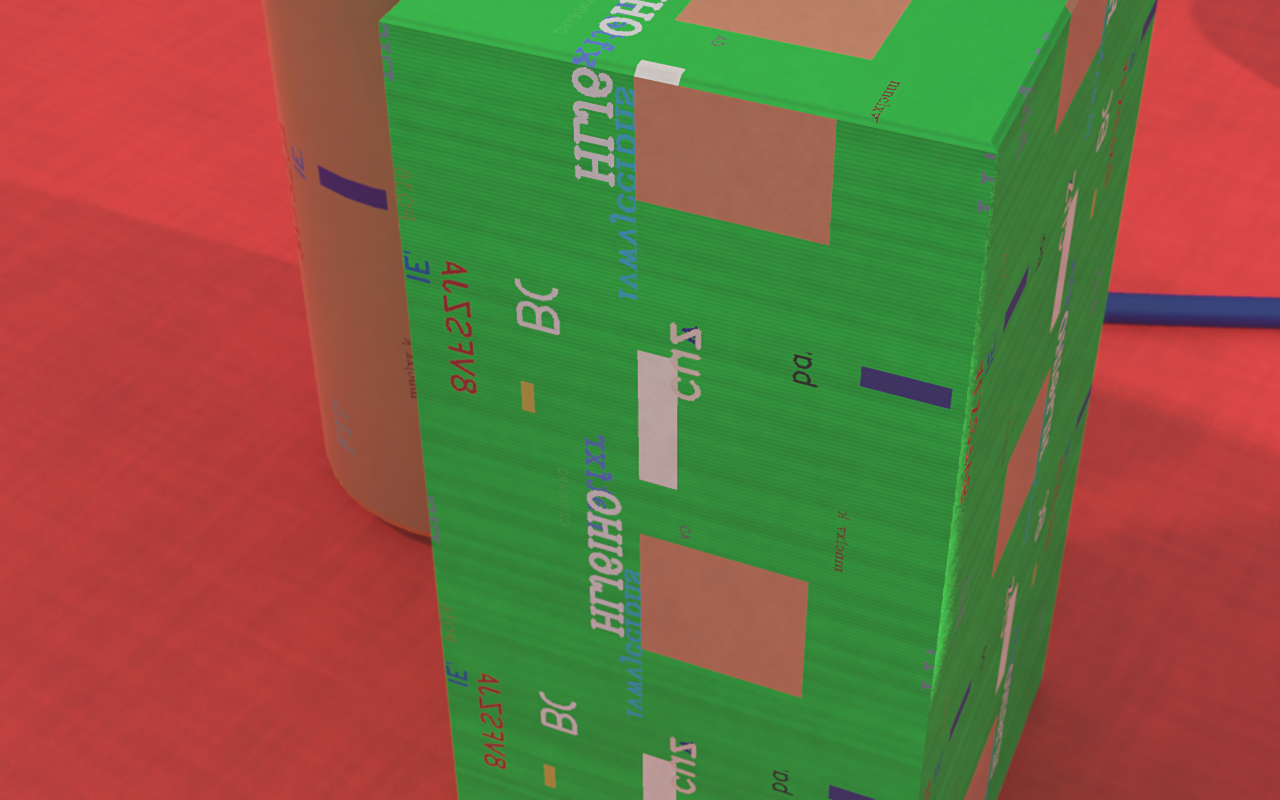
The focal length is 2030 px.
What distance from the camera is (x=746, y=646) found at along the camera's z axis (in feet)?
0.776

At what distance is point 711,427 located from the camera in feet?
0.715

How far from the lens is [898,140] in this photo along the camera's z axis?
0.612ft

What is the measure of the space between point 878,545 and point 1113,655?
14.7cm

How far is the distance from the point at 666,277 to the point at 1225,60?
337mm

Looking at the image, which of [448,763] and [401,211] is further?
[448,763]

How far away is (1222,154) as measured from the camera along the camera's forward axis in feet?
1.549

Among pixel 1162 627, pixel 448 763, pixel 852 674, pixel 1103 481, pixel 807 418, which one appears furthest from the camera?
pixel 1103 481

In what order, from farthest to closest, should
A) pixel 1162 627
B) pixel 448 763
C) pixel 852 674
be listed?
pixel 1162 627 → pixel 448 763 → pixel 852 674

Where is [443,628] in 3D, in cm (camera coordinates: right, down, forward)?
(-2.5, 2.9, 25.8)

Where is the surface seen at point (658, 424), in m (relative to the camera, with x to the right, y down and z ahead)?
(0.002, 0.003, 0.221)

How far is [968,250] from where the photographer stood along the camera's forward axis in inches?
7.51

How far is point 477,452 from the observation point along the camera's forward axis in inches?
9.26

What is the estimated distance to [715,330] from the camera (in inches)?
8.24

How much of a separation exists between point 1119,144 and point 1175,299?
16.2cm

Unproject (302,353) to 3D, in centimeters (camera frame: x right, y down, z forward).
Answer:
(-6.9, -1.0, 41.8)

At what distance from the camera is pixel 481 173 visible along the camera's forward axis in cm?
20.9

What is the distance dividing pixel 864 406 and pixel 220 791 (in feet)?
0.541

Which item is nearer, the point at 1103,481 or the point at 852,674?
the point at 852,674

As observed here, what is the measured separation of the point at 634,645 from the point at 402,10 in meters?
0.083

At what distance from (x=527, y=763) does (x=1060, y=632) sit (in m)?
0.124

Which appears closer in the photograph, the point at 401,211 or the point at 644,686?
the point at 401,211

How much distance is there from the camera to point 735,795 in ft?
0.834
